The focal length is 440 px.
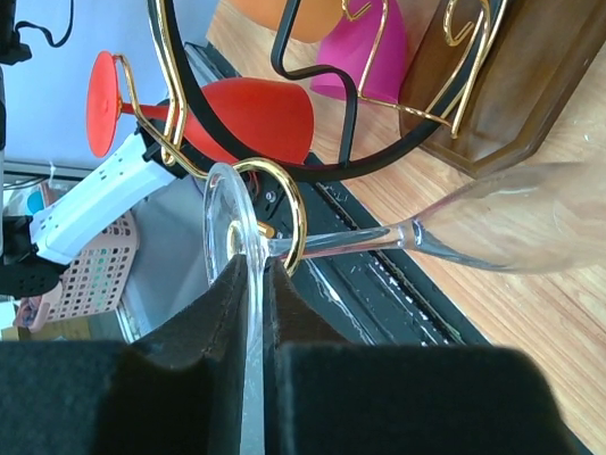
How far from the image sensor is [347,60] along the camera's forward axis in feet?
1.228

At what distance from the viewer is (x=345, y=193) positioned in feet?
1.592

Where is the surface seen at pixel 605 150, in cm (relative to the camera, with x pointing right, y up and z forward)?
(20.3, 5.2, 30.5)

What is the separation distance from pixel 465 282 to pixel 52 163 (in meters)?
0.742

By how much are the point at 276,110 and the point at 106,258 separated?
62.7 centimetres

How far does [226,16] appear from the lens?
0.673 metres

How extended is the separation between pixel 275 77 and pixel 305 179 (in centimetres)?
32.6

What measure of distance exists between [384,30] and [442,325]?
0.257 m

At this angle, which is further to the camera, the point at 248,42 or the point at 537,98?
the point at 248,42

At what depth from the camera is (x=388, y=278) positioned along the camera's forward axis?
434mm

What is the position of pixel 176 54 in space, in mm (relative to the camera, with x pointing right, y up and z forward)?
(-61, 84, 207)

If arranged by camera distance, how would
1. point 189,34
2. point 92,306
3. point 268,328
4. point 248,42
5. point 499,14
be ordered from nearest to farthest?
point 268,328 → point 499,14 → point 248,42 → point 189,34 → point 92,306

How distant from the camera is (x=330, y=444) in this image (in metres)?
0.031

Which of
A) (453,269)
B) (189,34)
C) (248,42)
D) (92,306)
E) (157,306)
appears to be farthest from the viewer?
(92,306)

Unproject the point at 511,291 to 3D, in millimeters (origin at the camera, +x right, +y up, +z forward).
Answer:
(159, -49, 348)

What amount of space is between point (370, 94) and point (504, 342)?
0.230m

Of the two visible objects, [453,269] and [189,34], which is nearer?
[453,269]

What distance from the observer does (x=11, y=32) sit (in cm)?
35.3

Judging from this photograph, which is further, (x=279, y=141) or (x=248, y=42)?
(x=248, y=42)

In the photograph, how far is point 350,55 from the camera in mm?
372

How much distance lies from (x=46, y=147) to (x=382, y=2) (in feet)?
2.215

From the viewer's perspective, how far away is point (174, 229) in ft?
2.531

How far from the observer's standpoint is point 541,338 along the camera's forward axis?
332mm
